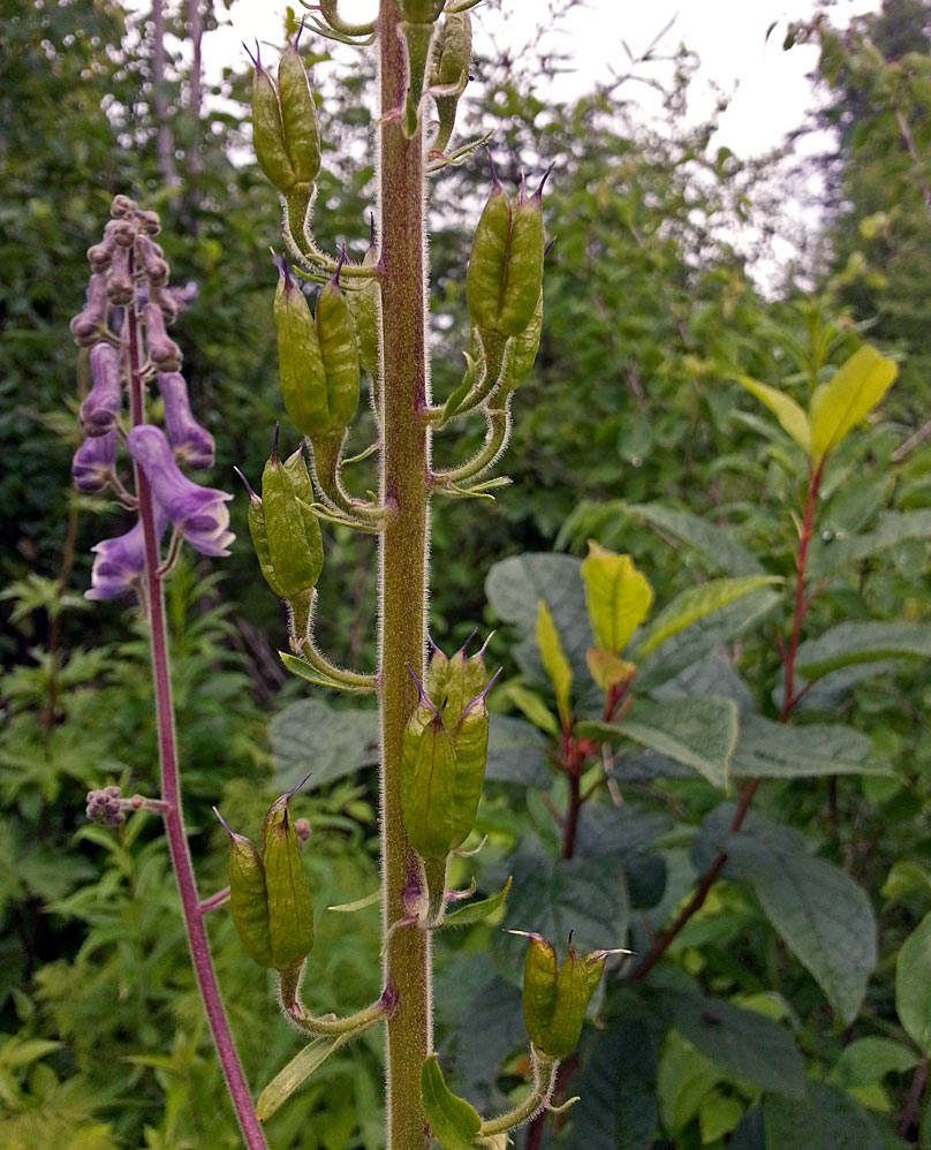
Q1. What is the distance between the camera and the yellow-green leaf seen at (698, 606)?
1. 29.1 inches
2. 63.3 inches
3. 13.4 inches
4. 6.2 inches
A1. 3. 13.4 inches

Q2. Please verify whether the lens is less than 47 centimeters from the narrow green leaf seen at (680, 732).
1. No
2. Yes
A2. 2. Yes

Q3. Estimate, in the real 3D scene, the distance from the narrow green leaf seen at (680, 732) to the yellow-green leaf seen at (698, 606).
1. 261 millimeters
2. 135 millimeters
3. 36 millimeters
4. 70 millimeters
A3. 3. 36 millimeters

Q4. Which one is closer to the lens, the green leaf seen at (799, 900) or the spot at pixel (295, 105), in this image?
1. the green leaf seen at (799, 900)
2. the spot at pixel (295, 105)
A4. 2. the spot at pixel (295, 105)

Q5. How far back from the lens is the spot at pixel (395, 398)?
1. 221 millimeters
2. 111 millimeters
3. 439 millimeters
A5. 1. 221 millimeters

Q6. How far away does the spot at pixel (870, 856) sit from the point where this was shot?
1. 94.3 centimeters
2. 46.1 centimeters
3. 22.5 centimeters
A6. 2. 46.1 centimeters

